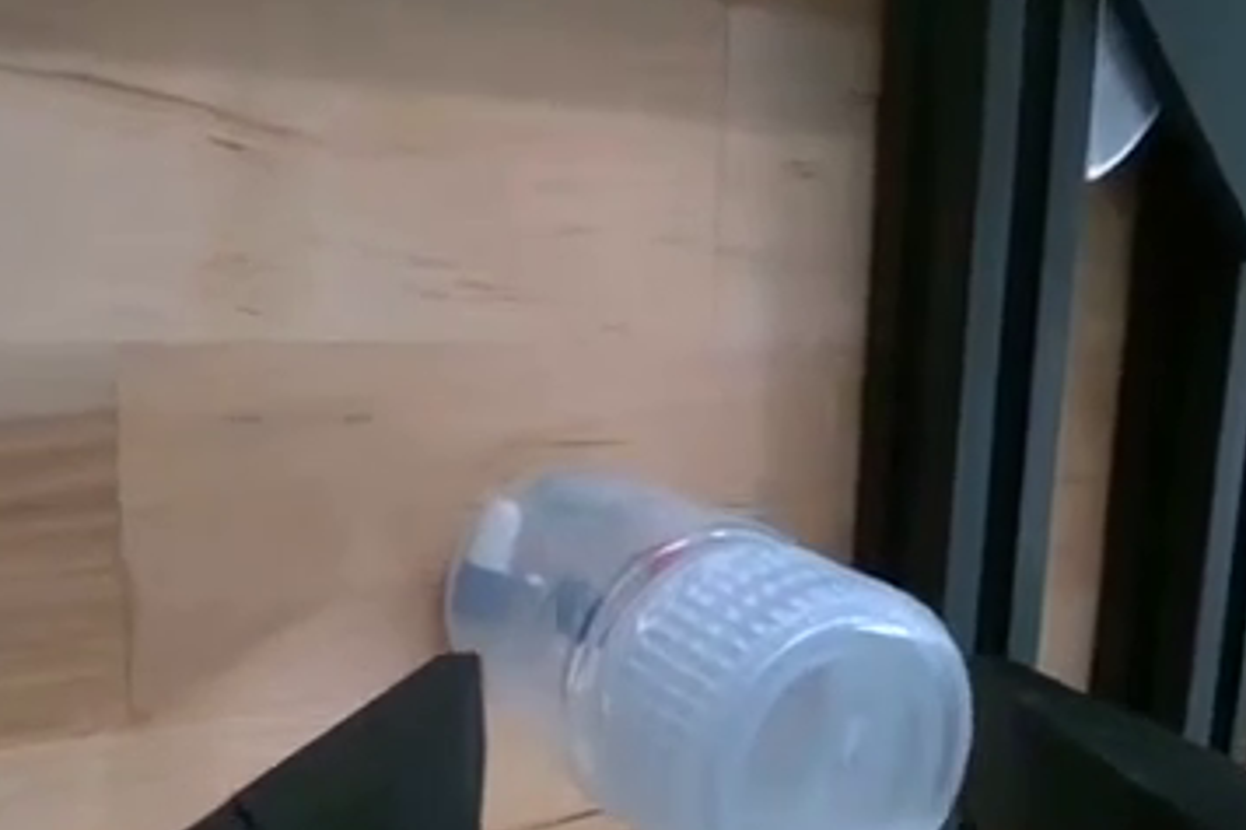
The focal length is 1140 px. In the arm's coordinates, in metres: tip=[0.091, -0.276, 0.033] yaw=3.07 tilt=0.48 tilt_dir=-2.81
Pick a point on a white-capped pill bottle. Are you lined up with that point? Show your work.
White-capped pill bottle: at (726, 702)
Spot straight below the gripper: (741, 696)
Gap right in the image ≈ -0.008 m
Gap up in the image ≈ 0.004 m
Image right, in the arm's axes = (cos(yaw), sin(yaw)) = (cos(3.07), sin(3.07)) = (-0.997, 0.072)
Image up, in the arm's axes = (-sin(yaw), cos(yaw)) = (-0.072, -0.997)
Move = gap right × image right + gap up × image up = -0.008 × (-0.997, 0.072) + 0.004 × (-0.072, -0.997) = (0.008, -0.005) m
Target = tip + move = (0.091, -0.276) + (0.008, -0.005) = (0.099, -0.281) m
Distance to move = √(0.008² + (-0.005)²) = 0.009 m
Lined up (within 0.02 m)? 0.009 < 0.02, so yes
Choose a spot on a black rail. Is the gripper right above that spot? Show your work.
Black rail: at (1006, 397)
Spot straight below the gripper: (741, 696)
Gap right in the image ≈ 0.060 m
Gap up in the image ≈ 0.024 m
Image right, in the arm's axes = (cos(yaw), sin(yaw)) = (cos(3.07), sin(3.07)) = (-0.997, 0.072)
Image up, in the arm's axes = (-sin(yaw), cos(yaw)) = (-0.072, -0.997)
Move = gap right × image right + gap up × image up = 0.060 × (-0.997, 0.072) + 0.024 × (-0.072, -0.997) = (-0.062, -0.020) m
Target = tip + move = (0.091, -0.276) + (-0.062, -0.020) = (0.029, -0.296) m
Distance to move = √((-0.062)² + (-0.020)²) = 0.065 m
Lined up (within 0.02 m)? 0.065 ≥ 0.02, so no
